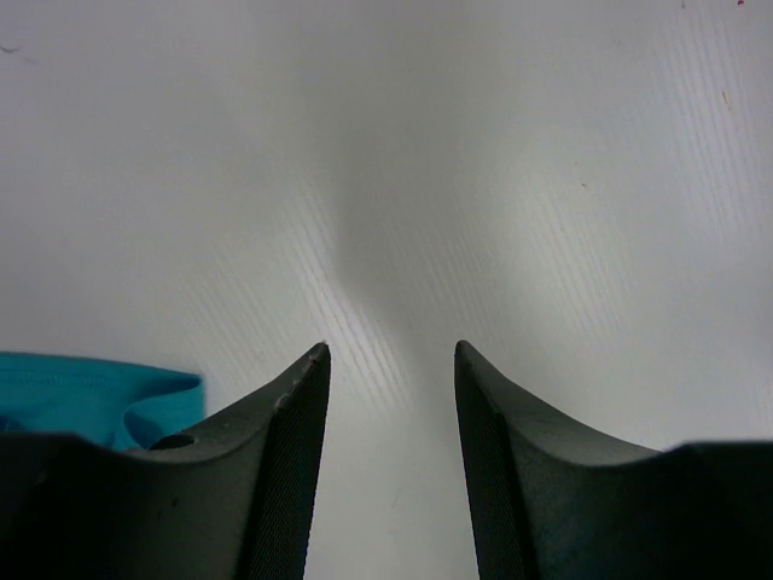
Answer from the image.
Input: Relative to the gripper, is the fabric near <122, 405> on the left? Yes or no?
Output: yes
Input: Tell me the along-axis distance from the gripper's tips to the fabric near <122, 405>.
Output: 0.044 m
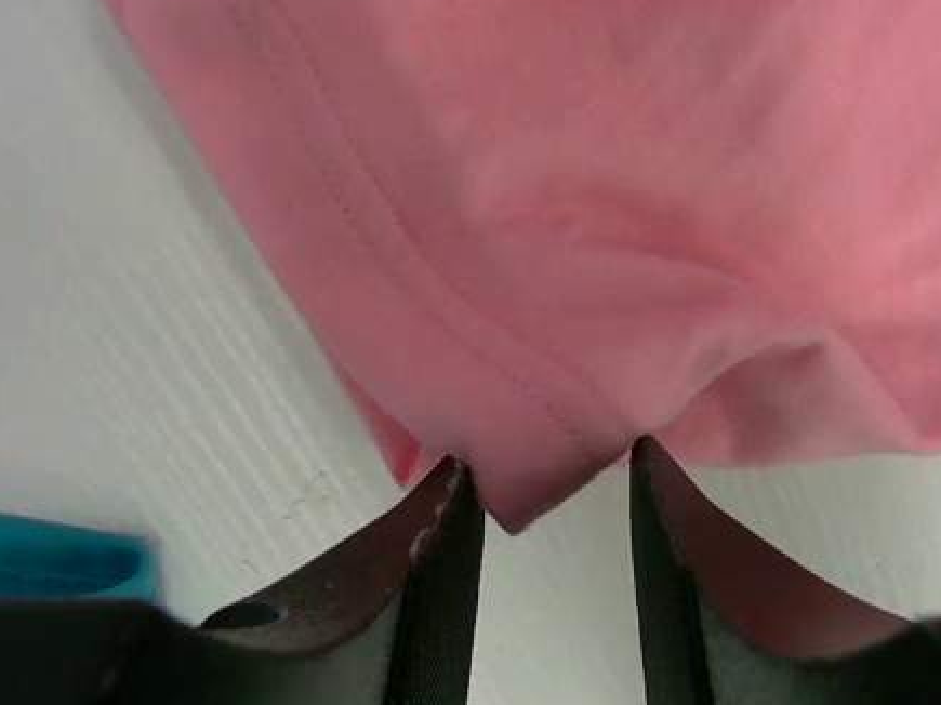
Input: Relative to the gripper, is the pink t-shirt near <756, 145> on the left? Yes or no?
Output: no
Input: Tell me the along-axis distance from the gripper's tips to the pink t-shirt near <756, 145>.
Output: 0.042 m
